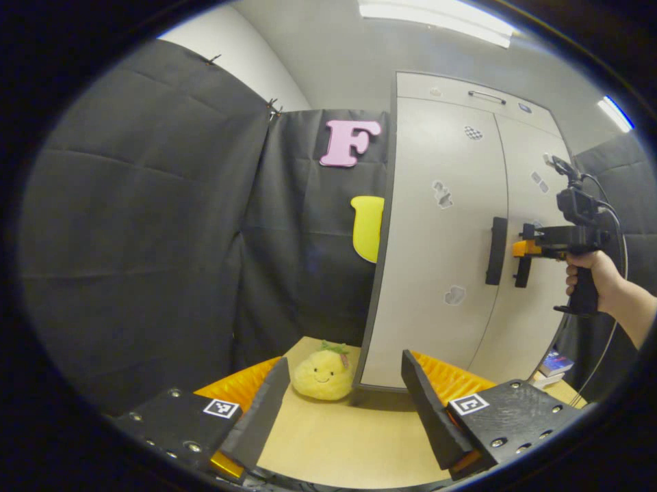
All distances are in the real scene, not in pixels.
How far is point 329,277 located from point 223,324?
60.5cm

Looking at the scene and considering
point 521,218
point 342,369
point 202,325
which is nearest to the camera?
point 521,218

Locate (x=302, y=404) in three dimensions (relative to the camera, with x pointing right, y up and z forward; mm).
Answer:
(-88, -548, 496)

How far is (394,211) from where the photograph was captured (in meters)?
0.461

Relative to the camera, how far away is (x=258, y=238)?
3.523 ft

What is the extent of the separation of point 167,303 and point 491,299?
42.29 inches

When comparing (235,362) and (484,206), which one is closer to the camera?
(484,206)

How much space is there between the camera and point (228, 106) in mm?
860

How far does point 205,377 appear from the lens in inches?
30.64

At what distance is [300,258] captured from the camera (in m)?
1.056

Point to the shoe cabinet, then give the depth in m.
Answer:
(445, 225), 0.429 m

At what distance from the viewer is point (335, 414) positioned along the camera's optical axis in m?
0.460

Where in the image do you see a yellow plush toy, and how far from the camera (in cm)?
(323, 374), 53.4 cm

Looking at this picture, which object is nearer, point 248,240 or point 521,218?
point 521,218

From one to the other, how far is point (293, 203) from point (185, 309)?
778mm

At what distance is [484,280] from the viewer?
0.401 m

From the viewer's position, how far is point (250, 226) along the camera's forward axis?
108.3 centimetres

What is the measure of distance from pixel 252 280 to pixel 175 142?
85.2 cm

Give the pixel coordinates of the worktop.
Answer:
(349, 437)

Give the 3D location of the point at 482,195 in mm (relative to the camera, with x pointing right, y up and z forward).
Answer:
(353, 136, 401)
